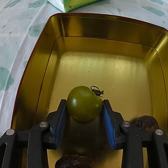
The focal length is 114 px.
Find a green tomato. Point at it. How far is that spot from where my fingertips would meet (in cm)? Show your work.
Where the fingertips would meet: pixel (84, 103), depth ≈ 13.1 cm
Green tomato: pixel (84, 102), depth ≈ 10.0 cm
Forward = object depth - fingertip depth = 10.0 - 13.1 = -3.1 cm
Right of the fingertips ≈ 0.0 cm
Down from the fingertips ≈ -0.8 cm
Distance = sqrt(forward^2 + right^2 + down^2) = sqrt((-3.1)^2 + 0.0^2 + (-0.8)^2) = 3.2 cm
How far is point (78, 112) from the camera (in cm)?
10.1
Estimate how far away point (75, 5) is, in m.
0.21
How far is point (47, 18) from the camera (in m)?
0.21
